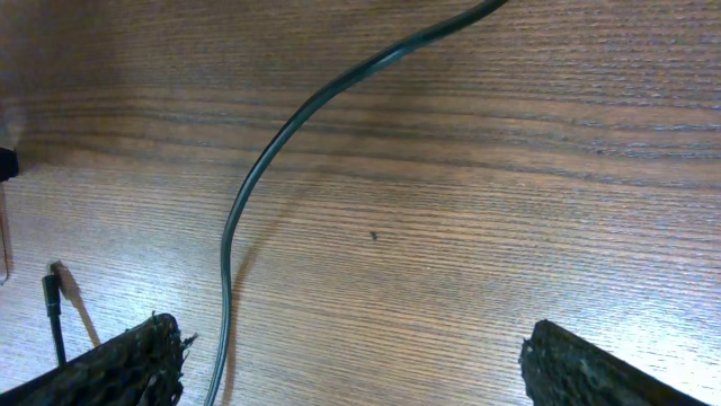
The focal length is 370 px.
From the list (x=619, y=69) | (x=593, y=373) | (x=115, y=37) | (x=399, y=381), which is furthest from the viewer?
(x=115, y=37)

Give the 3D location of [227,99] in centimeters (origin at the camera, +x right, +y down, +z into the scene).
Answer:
(-6.4, -5.0, 18.0)

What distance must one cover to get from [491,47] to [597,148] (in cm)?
5.7

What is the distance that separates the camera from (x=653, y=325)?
0.141m

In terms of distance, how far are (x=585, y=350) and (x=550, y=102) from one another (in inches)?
3.99

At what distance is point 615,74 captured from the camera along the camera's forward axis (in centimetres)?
13.4

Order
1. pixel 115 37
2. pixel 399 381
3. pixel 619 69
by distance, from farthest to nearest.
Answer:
pixel 115 37 → pixel 399 381 → pixel 619 69

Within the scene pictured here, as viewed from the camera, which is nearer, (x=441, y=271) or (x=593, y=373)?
(x=593, y=373)

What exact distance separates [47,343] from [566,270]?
0.306 meters

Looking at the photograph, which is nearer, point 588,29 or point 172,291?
point 588,29

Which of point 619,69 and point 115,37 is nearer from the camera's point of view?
point 619,69

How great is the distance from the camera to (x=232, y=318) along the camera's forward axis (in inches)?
7.65

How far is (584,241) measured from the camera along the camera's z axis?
0.473ft

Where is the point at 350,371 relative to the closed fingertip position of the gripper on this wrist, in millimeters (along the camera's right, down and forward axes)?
(-3, 48, 84)

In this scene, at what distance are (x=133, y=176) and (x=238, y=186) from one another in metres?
0.066

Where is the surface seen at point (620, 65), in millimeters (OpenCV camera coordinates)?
(97, -50, 134)

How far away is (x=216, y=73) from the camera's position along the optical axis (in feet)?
0.590

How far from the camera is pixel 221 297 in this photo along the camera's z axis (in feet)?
0.639

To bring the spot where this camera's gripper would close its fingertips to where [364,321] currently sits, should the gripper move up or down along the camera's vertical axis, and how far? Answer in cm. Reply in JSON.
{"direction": "down", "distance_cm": 2.2}

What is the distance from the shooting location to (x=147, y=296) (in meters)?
0.208

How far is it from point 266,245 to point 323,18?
110mm

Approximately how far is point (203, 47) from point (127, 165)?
0.078m

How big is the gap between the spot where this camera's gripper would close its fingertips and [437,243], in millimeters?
76

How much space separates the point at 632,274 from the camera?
141mm

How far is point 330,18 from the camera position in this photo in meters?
0.162

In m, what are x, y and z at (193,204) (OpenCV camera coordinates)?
(-0.087, 0.002, 0.192)

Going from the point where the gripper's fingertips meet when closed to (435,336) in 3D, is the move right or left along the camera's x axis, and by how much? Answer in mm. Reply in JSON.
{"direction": "right", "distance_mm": 36}
